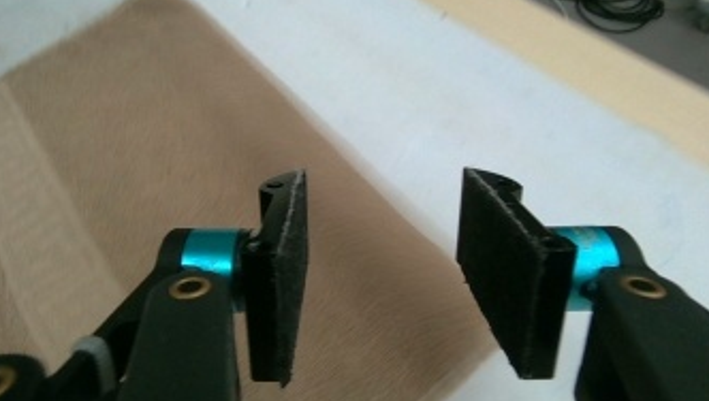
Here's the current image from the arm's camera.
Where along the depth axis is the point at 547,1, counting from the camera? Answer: approx. 126.7 cm
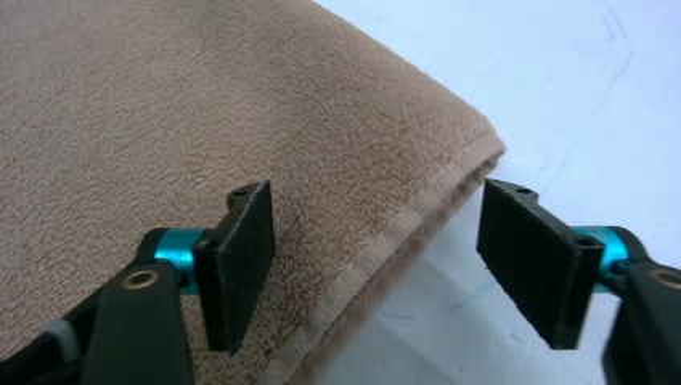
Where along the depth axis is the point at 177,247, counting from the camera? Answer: approx. 7.3 cm
